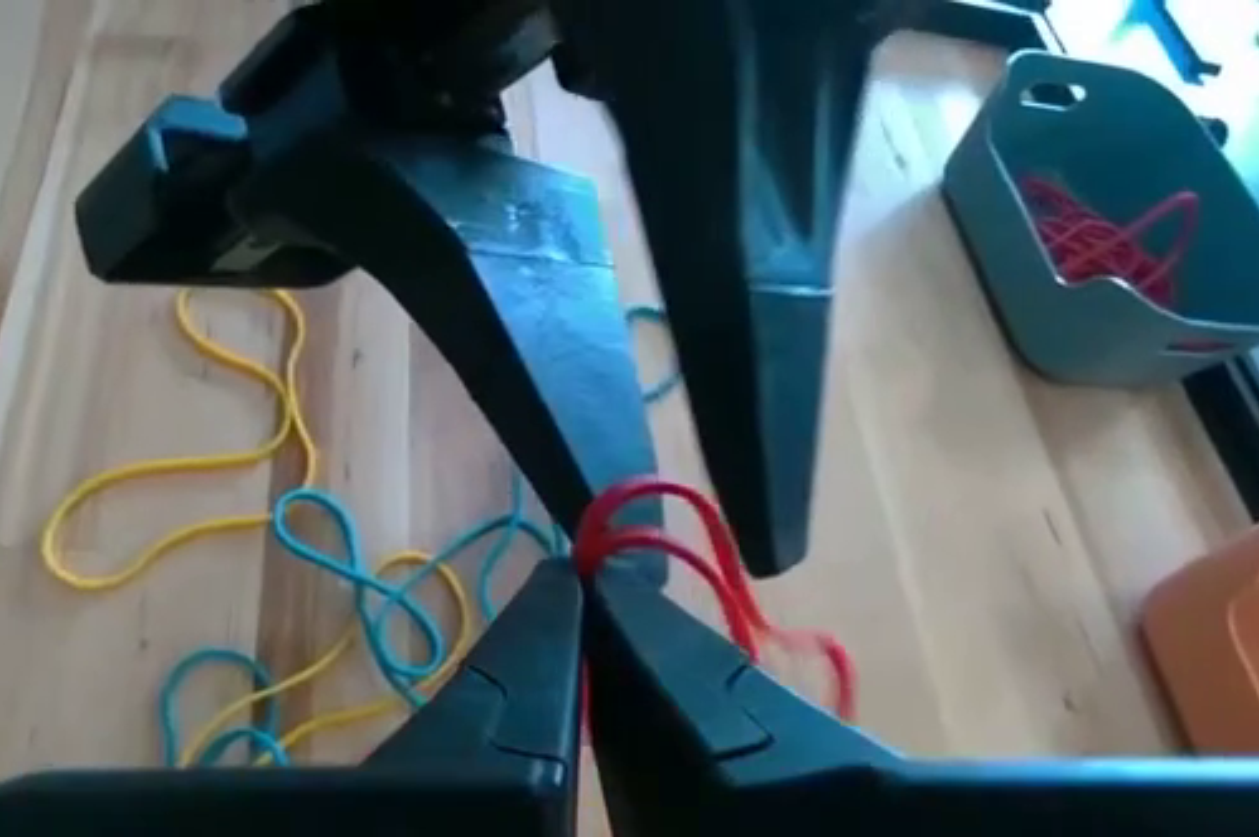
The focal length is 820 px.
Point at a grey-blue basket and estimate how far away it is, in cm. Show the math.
Position in the image: (1083, 124)
Edge pixels: (1028, 51), (1188, 372)
Size in the image = sqrt((1188 - 1028)^2 + (372 - 51)^2) = 359 px
Physical size: about 16.4 cm
Depth = focal length * physical size / size in the image = 820 * 16.4 / 359 = 37.5 cm
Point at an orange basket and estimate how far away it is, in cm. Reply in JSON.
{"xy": [1222, 613], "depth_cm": 26.9}
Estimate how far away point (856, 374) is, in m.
0.336
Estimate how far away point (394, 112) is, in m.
0.117
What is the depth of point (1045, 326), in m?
0.343
